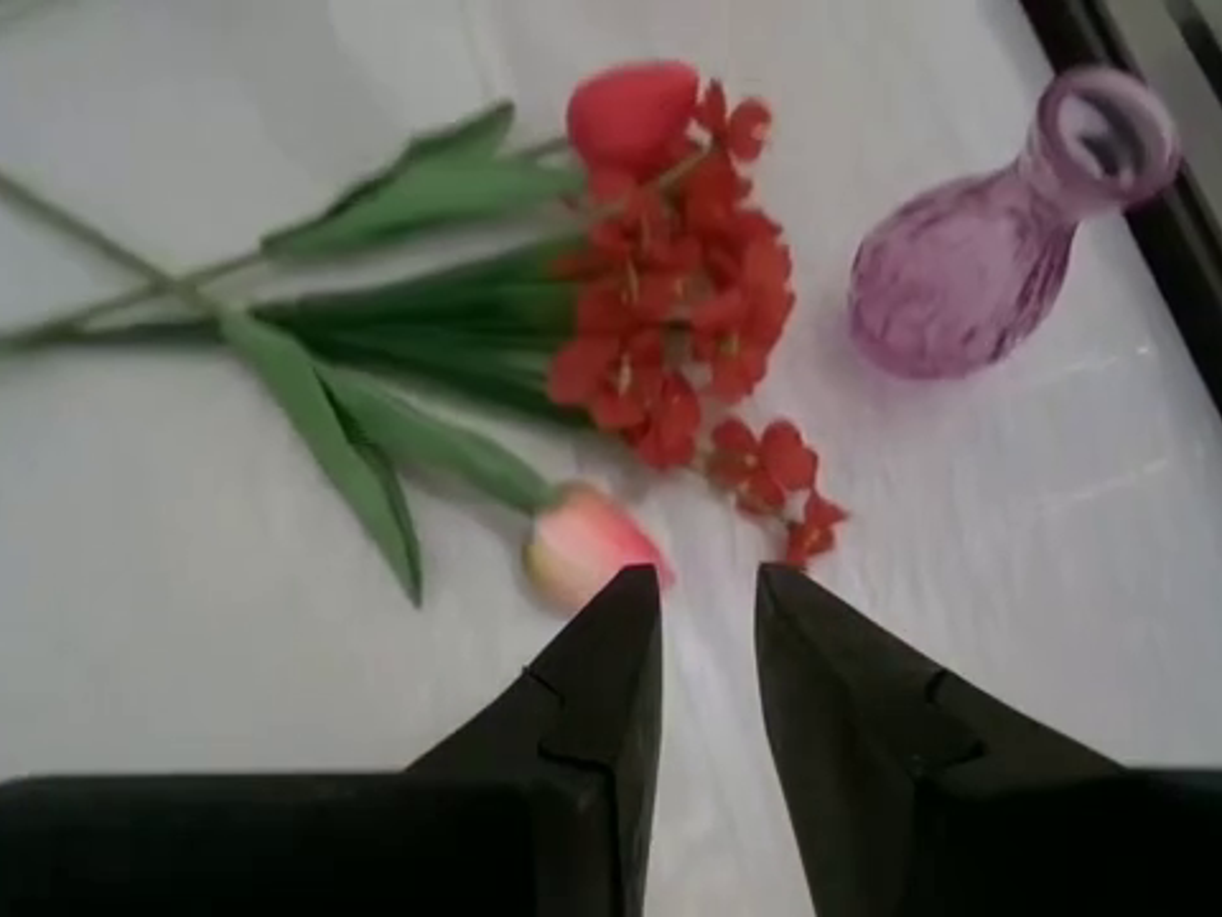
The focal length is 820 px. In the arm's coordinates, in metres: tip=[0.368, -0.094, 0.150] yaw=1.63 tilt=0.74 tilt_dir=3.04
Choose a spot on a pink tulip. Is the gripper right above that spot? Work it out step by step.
Pink tulip: at (586, 541)
Where the gripper would land: (592, 699)
Error right in the picture ~ -0.006 m
Error up in the picture ~ 0.038 m
Picture right, in the arm's axes = (cos(yaw), sin(yaw)) = (cos(1.63), sin(1.63)) = (-0.059, 0.998)
Picture up, in the arm's axes = (-sin(yaw), cos(yaw)) = (-0.998, -0.059)
Move = error right * picture right + error up * picture up = -0.006 * (-0.059, 0.998) + 0.038 * (-0.998, -0.059) = (-0.038, -0.008) m
Target = tip + move = (0.368, -0.094) + (-0.038, -0.008) = (0.330, -0.102) m
Length of the move = sqrt((-0.038)**2 + (-0.008)**2) = 0.039 m
Lined up (within 0.02 m)? 0.039 >= 0.02, so no
